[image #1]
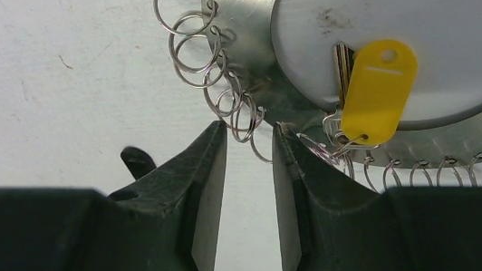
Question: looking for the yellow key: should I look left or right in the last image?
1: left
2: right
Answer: 2

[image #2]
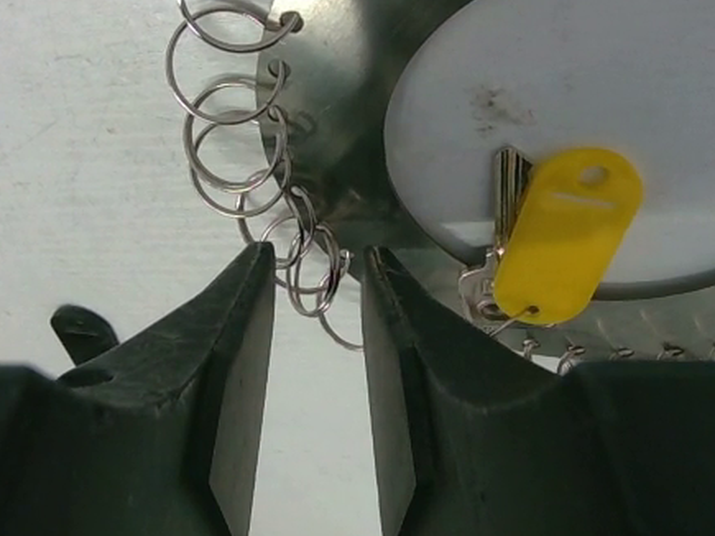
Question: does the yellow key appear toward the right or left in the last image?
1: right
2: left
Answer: 1

